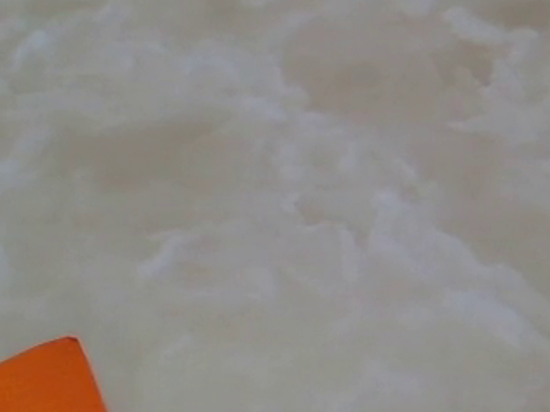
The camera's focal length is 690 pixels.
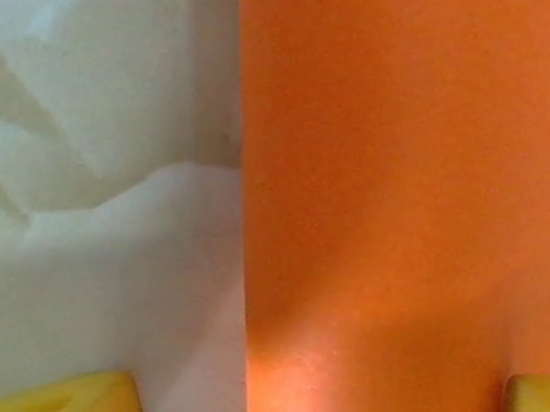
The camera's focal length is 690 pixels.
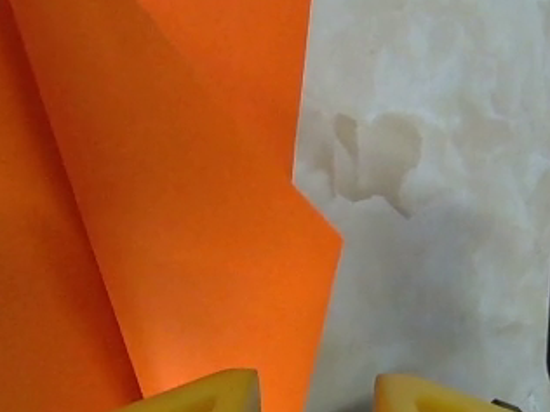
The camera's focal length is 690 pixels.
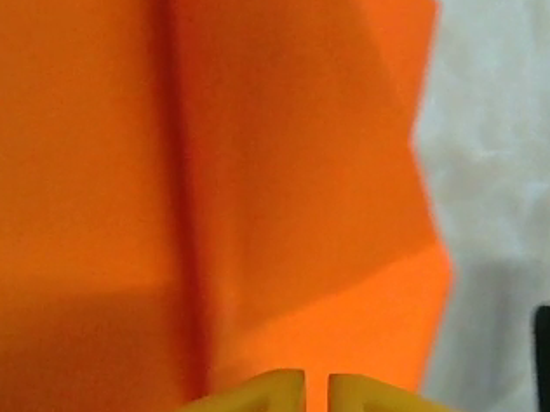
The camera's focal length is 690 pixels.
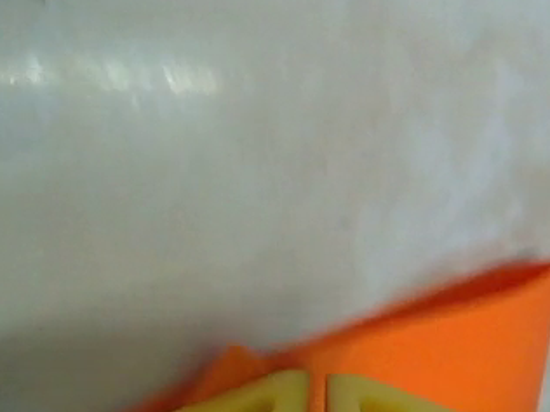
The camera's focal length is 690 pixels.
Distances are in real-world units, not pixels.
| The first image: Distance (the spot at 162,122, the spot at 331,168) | 2 inches |
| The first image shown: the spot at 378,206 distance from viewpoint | 8 inches |
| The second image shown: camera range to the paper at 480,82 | 4 inches |
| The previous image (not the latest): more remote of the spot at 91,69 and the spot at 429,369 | The spot at 429,369 |
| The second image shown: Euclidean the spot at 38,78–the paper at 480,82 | 2 inches |
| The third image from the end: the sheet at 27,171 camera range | 5 inches |
